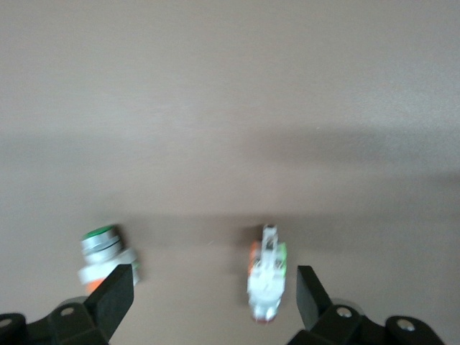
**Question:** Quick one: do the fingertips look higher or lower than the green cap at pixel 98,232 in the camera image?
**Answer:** In the camera image, the fingertips appear lower than the green cap at pixel 98,232.

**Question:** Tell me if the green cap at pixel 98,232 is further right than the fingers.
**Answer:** No

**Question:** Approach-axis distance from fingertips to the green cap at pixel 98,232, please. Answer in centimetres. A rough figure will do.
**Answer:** 10cm along the approach axis.

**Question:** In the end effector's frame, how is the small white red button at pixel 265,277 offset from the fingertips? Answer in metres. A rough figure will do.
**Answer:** You'd move 0.04m right, 0.03m down and 0.07m forward.

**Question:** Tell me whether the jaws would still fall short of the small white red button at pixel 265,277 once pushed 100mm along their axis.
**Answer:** No

